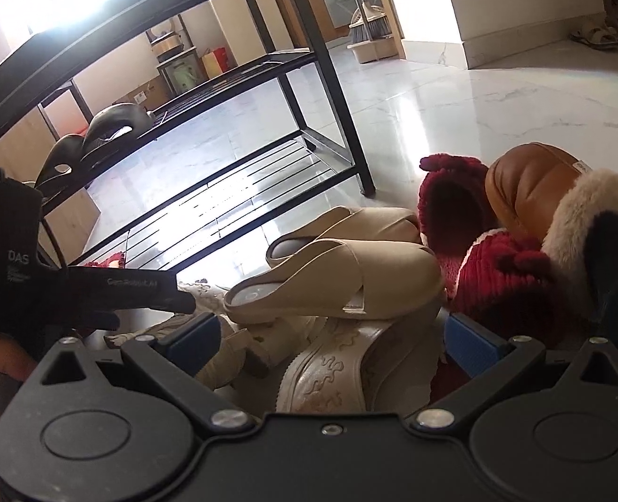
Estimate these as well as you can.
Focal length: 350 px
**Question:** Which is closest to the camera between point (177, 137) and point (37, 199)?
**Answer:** Point (37, 199) is nearer.

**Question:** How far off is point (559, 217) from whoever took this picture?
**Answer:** Close to 242 mm.

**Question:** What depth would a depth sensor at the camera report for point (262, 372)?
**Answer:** Estimated at 356 mm.

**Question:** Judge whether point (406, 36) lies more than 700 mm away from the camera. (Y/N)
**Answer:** Y

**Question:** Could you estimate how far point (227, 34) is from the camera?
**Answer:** 2245 mm from the camera.

